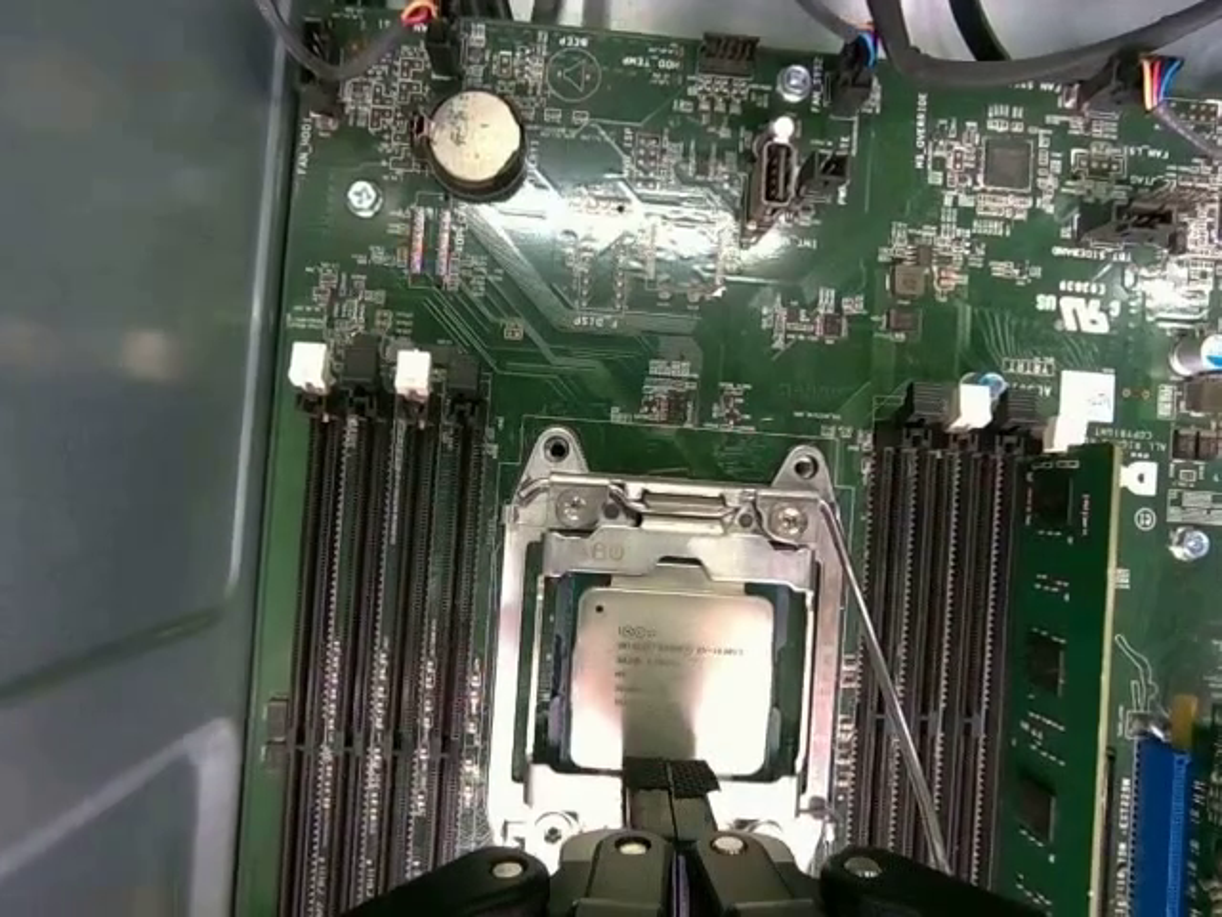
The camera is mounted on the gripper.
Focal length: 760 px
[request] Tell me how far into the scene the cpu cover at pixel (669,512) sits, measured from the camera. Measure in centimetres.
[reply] Roughly 16.3 cm.
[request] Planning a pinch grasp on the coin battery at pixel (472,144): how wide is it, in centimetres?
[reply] My estimate is 2.4 cm.
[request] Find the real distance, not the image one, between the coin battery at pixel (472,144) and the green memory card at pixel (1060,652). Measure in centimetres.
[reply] That's roughly 16.1 cm.
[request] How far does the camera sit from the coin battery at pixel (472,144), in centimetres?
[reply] Approximately 16.2 cm.
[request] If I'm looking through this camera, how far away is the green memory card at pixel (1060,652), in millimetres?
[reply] About 150 mm from the camera.
